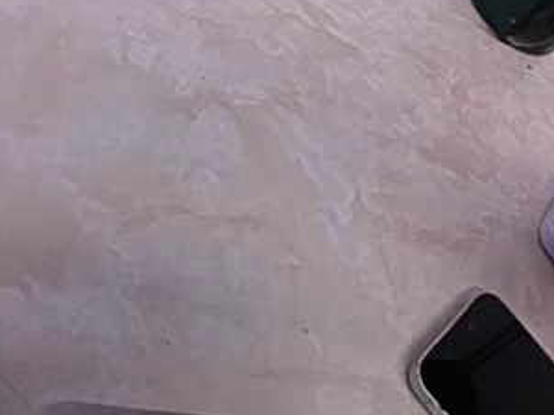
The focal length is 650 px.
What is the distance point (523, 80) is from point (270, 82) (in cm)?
20.9

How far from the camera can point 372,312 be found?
10.62 inches

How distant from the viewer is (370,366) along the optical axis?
0.839 feet

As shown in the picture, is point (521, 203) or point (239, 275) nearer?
point (239, 275)

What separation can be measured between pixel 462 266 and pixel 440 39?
163mm

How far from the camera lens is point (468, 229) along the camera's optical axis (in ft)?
1.056

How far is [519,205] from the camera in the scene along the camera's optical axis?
35.3 cm

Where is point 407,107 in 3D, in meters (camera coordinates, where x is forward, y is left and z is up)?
(0.346, -0.070, 0.054)

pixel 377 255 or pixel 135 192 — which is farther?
pixel 377 255

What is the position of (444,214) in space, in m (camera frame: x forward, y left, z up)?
(0.318, -0.083, -0.003)

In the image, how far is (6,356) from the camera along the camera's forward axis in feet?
0.640

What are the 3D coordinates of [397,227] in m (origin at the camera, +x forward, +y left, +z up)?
(0.300, -0.056, -0.009)

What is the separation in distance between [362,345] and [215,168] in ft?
0.310

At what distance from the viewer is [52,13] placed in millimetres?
270

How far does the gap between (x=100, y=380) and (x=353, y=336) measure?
4.12 inches

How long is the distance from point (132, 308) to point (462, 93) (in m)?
0.248

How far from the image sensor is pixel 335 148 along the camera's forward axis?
307 millimetres

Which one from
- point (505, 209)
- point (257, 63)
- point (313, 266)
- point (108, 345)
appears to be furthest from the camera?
point (505, 209)

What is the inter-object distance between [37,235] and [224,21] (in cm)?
15.0

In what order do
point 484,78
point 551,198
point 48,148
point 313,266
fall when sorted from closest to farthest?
point 48,148 < point 313,266 < point 551,198 < point 484,78

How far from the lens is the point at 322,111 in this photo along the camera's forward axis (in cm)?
31.4

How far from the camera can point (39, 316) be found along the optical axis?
207 mm

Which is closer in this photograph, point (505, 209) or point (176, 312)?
point (176, 312)
